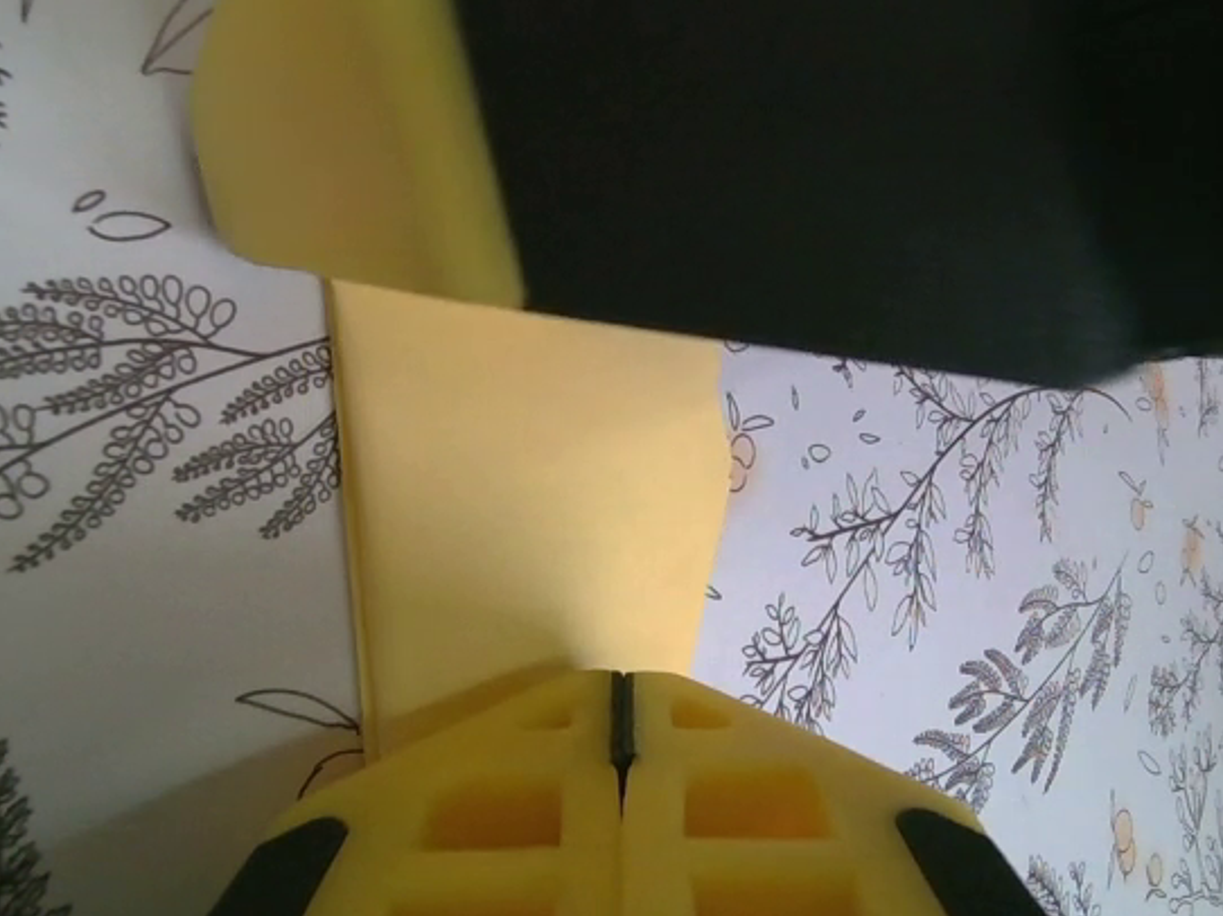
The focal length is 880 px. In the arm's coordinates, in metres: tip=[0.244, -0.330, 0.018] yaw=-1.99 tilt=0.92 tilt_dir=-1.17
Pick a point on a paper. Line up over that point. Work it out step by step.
Paper: pixel (531, 508)
Where the gripper would land: (576, 707)
Error right in the image ≈ -0.010 m
Error up in the image ≈ 0.022 m
Image right, in the arm's axes = (cos(yaw), sin(yaw)) = (cos(-1.99), sin(-1.99)) = (-0.407, -0.913)
Image up, in the arm's axes = (-sin(yaw), cos(yaw)) = (0.913, -0.407)
Move = error right × image right + error up × image up = -0.010 × (-0.407, -0.913) + 0.022 × (0.913, -0.407) = (0.024, 0.000) m
New position = tip + move = (0.244, -0.330) + (0.024, 0.000) = (0.268, -0.330) m
Distance to move = √(0.024² + 0.000²) = 0.024 m
Lined up to begin with (within 0.02 m)? 0.024 ≥ 0.02, so no
